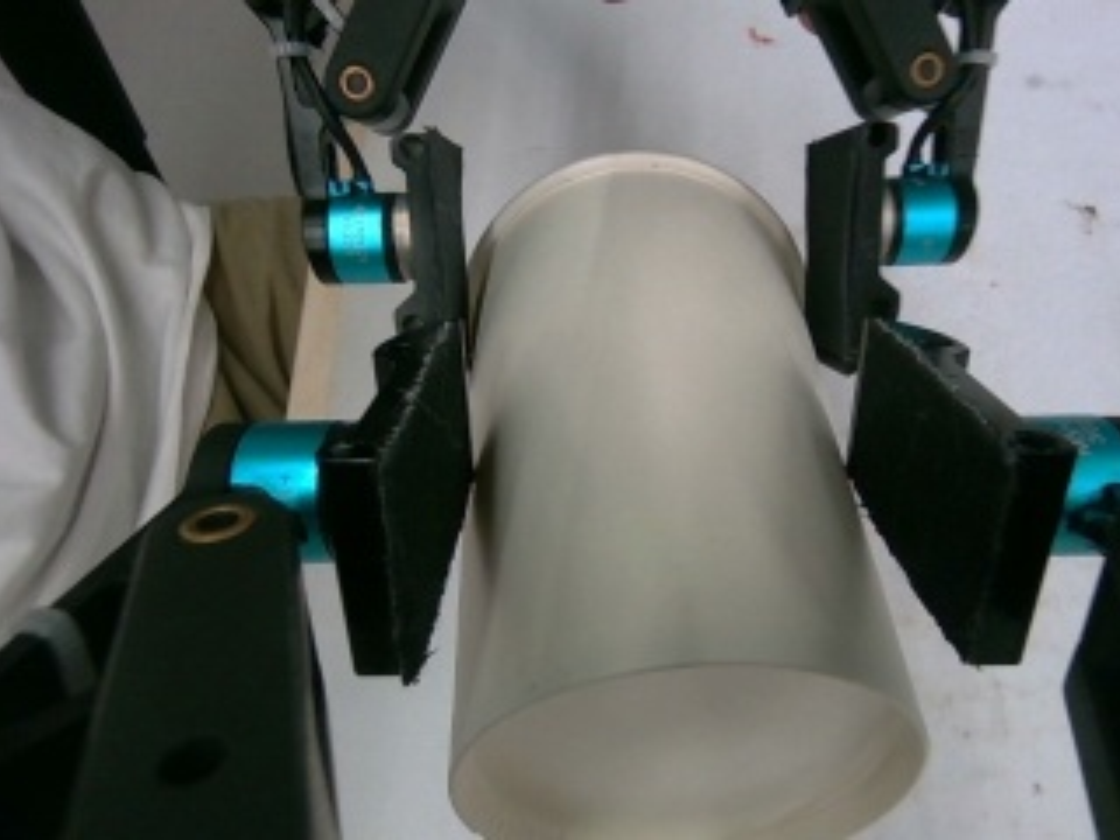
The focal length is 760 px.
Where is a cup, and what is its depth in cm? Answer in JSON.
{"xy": [645, 488], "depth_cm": 8.0}
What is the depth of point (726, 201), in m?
0.124
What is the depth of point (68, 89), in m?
0.433
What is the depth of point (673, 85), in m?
0.282
